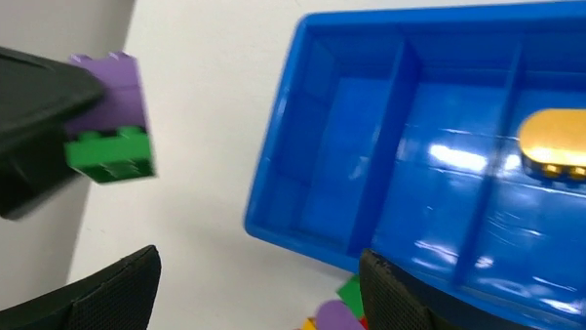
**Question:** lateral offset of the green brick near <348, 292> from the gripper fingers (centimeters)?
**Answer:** I'd say 7.1cm to the right.

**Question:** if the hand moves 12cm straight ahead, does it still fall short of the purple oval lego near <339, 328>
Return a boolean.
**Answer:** false

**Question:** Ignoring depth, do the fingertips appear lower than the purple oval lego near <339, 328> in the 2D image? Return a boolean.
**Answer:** False.

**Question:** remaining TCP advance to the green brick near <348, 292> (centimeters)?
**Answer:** 7.8cm in the pointing direction.

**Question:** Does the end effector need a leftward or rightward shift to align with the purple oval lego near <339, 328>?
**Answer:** Looks like right.

